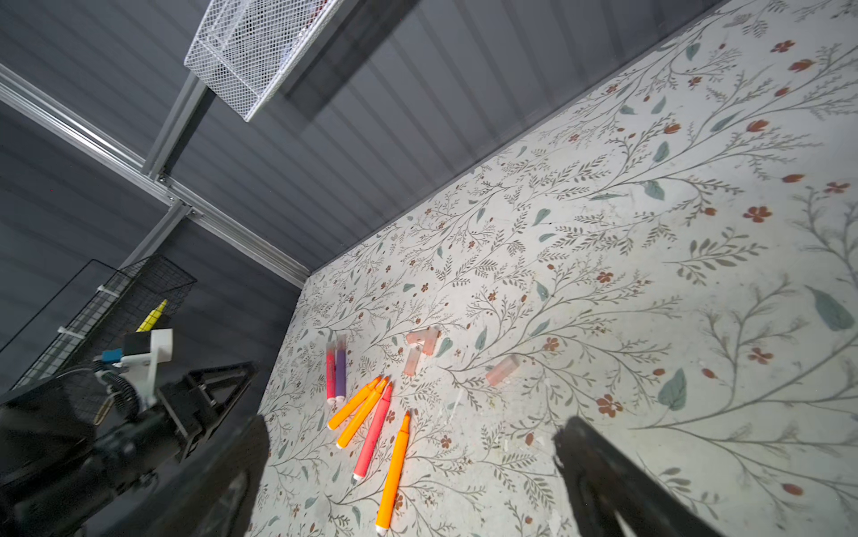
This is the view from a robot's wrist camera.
(1) From the viewpoint of someone facing the lens, which side is the orange pen at 364,392 on when compared to the pale pink pen cap at 507,366, left or right?
Solution: right
(2) In the picture, if the pale pink pen cap at 507,366 slid a little to the right, would the sideways gap between the pale pink pen cap at 507,366 and the orange pen at 364,392 widen?
Solution: yes
